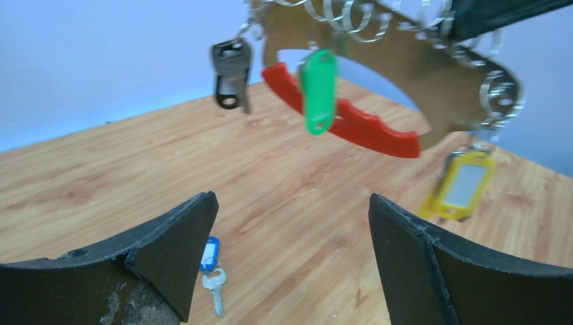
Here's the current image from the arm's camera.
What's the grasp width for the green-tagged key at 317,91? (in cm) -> Roughly 1.9 cm.
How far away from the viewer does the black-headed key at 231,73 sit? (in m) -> Its depth is about 0.172 m.
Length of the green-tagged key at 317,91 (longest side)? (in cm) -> I'd put the green-tagged key at 317,91 at 4.4 cm.
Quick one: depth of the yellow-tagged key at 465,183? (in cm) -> The yellow-tagged key at 465,183 sits about 16.5 cm away.
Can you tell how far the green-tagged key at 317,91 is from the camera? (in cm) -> The camera is 14.9 cm from the green-tagged key at 317,91.
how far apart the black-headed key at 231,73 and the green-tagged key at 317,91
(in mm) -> My estimate is 57 mm.
